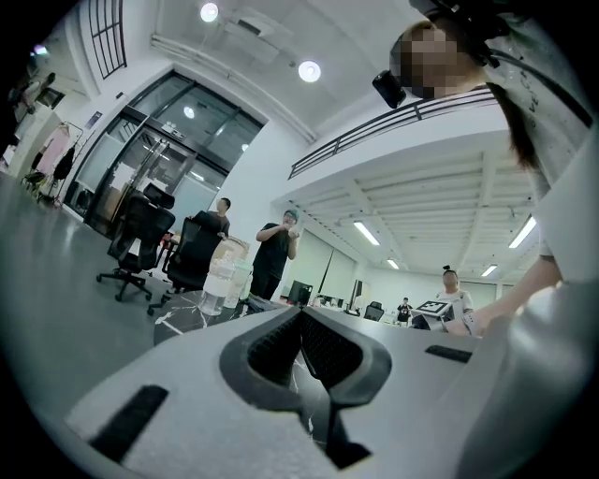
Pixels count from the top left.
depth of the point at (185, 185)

about 2.41 m

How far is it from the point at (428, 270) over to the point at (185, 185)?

about 7.70 m

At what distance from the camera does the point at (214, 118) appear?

about 2.55 m

